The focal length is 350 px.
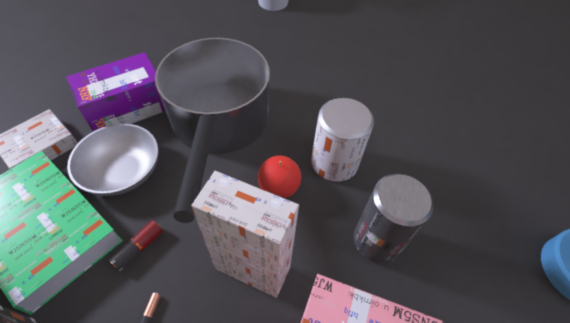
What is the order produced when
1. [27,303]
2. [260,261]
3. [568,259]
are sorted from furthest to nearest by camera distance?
[568,259], [27,303], [260,261]

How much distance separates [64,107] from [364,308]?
0.59 metres

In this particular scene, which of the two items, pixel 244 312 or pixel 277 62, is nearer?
pixel 244 312

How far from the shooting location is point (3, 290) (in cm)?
39.8

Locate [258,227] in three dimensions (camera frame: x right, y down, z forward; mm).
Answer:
(-23, 57, 305)

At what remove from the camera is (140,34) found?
0.73m

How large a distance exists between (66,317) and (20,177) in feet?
0.67

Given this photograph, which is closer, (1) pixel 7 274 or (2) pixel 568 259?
(1) pixel 7 274

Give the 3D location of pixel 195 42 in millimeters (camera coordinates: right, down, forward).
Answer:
(-145, -193, 575)

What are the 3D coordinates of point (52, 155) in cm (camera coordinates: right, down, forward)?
(-35.5, -0.9, 54.0)

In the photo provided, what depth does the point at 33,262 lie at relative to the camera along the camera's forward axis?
1.368ft

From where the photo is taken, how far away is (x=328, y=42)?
0.74 metres

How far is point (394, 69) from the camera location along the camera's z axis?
0.70 meters

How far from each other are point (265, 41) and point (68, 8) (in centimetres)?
44.6

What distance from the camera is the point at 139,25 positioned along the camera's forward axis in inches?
29.53

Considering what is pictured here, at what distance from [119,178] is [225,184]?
27.2cm

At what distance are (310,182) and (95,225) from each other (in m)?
0.30

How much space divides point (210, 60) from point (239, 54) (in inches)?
2.15

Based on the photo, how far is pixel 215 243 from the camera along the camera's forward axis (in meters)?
0.37

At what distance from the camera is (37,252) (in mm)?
424

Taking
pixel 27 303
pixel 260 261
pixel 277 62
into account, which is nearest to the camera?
pixel 260 261

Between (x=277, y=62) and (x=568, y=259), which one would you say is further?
(x=277, y=62)

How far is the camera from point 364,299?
26.8 cm
